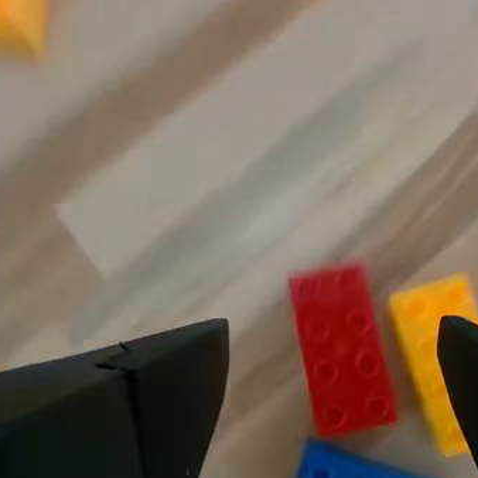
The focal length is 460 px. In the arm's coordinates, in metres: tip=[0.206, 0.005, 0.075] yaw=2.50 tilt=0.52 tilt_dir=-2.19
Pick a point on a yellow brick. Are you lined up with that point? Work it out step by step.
Yellow brick: at (2, 23)
Where the gripper would land: (319, 337)
Error right in the image ~ -0.154 m
Error up in the image ~ 0.152 m
Image right, in the arm's axes = (cos(yaw), sin(yaw)) = (cos(2.50), sin(2.50)) = (-0.801, 0.598)
Image up, in the arm's axes = (-sin(yaw), cos(yaw)) = (-0.598, -0.801)
Move = error right * image right + error up * image up = -0.154 * (-0.801, 0.598) + 0.152 * (-0.598, -0.801) = (0.032, -0.214) m
Goal = tip + move = (0.206, 0.005) + (0.032, -0.214) = (0.238, -0.209) m
Length of the move = sqrt(0.032**2 + (-0.214)**2) = 0.216 m
Lined up (within 0.02 m)? 0.216 >= 0.02, so no
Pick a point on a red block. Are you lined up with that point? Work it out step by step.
Red block: at (351, 391)
Where the gripper would land: (319, 337)
Error right in the image ~ 0.013 m
Error up in the image ~ -0.023 m
Image right, in the arm's axes = (cos(yaw), sin(yaw)) = (cos(2.50), sin(2.50)) = (-0.801, 0.598)
Image up, in the arm's axes = (-sin(yaw), cos(yaw)) = (-0.598, -0.801)
Move = error right * image right + error up * image up = 0.013 * (-0.801, 0.598) + (-0.023) * (-0.598, -0.801) = (0.003, 0.026) m
Goal = tip + move = (0.206, 0.005) + (0.003, 0.026) = (0.209, 0.031) m
Length of the move = sqrt(0.003**2 + 0.026**2) = 0.026 m
Lined up (within 0.02 m)? 0.026 >= 0.02, so no
